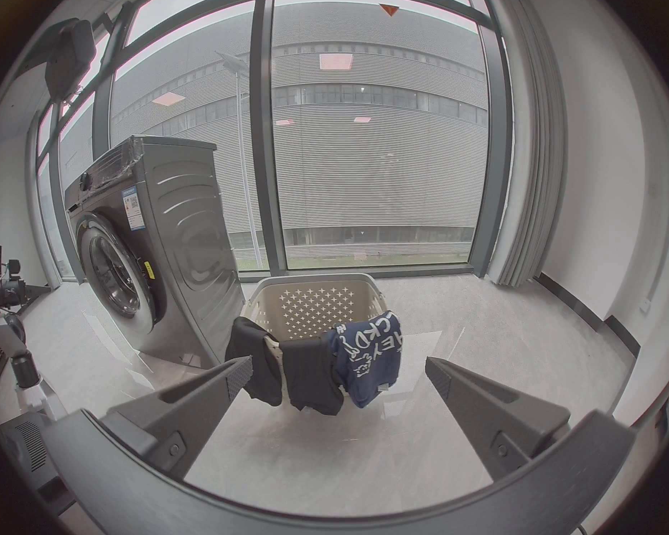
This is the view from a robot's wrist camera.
Q: Is distance camera to the basket at <311, 305> smaller than 30 cm? (yes/no)
A: no
Q: Is distance camera to the spot at pixel <284, 142> smaller than 69 cm? (yes/no)
A: no
Q: Is distance camera to the spot at pixel <362, 174> smaller than 200 cm? (yes/no)
A: yes
Q: Is distance camera to the spot at pixel <374, 126> smaller than 200 cm? (yes/no)
A: yes
Q: Is distance camera to the spot at pixel <215, 258> smaller than 100 cm? (yes/no)
A: yes
Q: Is distance camera to the spot at pixel <419, 205> smaller than 52 cm? (yes/no)
A: no
Q: dist the spot at pixel <282, 352> to the basket at <311, 305>?
A: approx. 27.1 cm
Q: Work out how far the spot at pixel <282, 352> is from the camera's viewpoint.
A: approx. 39.6 cm
